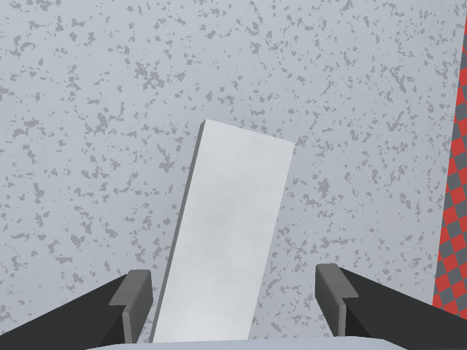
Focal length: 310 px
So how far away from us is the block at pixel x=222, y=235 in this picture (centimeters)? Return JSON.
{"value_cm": 15.9}
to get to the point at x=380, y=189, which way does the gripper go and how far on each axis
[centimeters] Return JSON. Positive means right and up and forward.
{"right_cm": 10.2, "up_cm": 0.9, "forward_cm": 10.2}
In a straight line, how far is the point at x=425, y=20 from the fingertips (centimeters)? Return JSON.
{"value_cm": 21.8}
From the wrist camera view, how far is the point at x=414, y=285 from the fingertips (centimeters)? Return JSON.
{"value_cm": 17.5}
